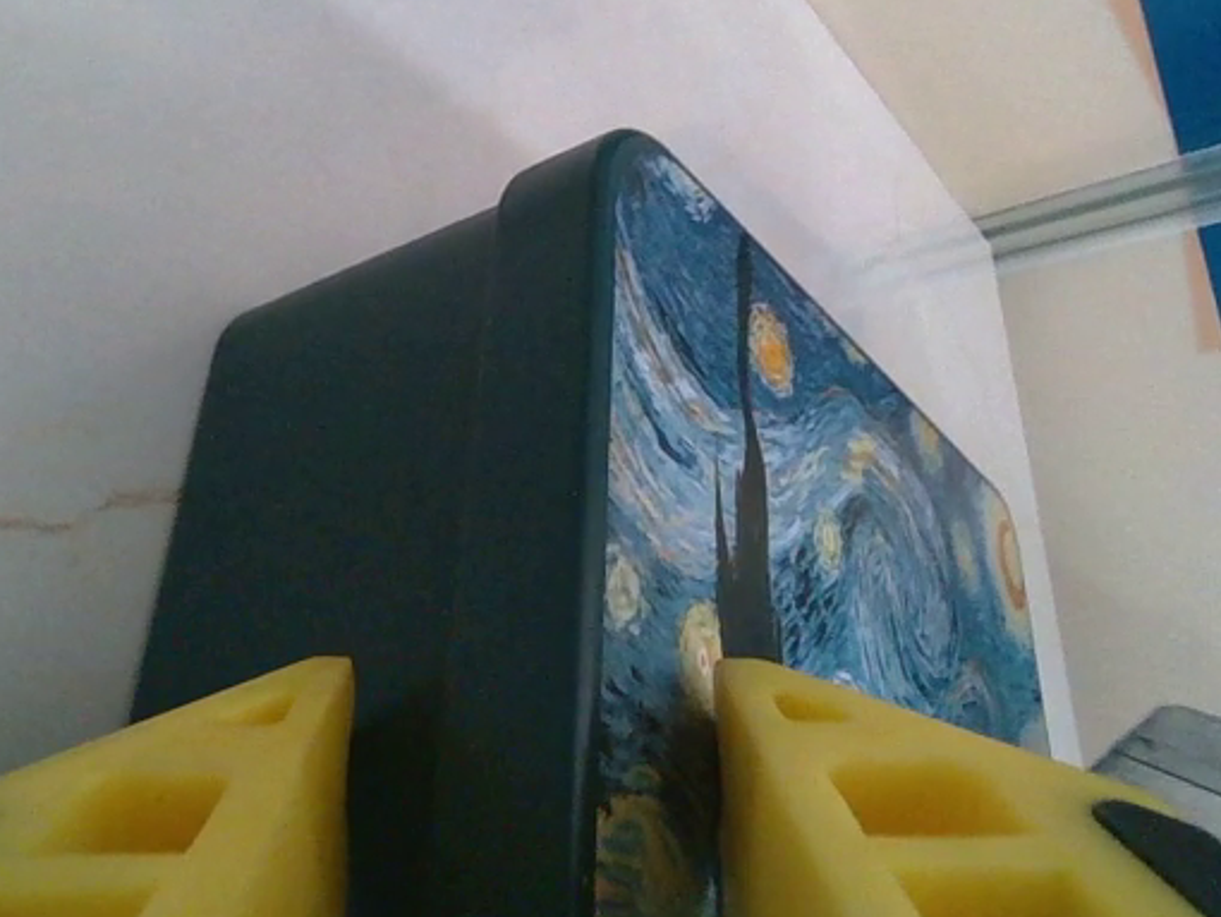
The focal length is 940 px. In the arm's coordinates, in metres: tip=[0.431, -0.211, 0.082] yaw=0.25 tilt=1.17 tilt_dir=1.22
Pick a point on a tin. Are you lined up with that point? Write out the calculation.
Tin: pixel (468, 413)
Going straight down, the gripper lands at: (536, 707)
Offset right in the picture ≈ -0.008 m
Offset up in the picture ≈ 0.030 m
Picture right, in the arm's axes = (cos(yaw), sin(yaw)) = (cos(0.25), sin(0.25)) = (0.969, 0.247)
Picture up, in the arm's axes = (-sin(yaw), cos(yaw)) = (-0.247, 0.969)
Move = offset right · picture right + offset up · picture up = -0.008 · (0.969, 0.247) + 0.030 · (-0.247, 0.969) = (-0.015, 0.027) m
Target = tip + move = (0.431, -0.211) + (-0.015, 0.027) = (0.416, -0.184) m
Distance to move = √((-0.015)² + 0.027²) = 0.031 m
Lined up (within 0.02 m)? 0.031 ≥ 0.02, so no
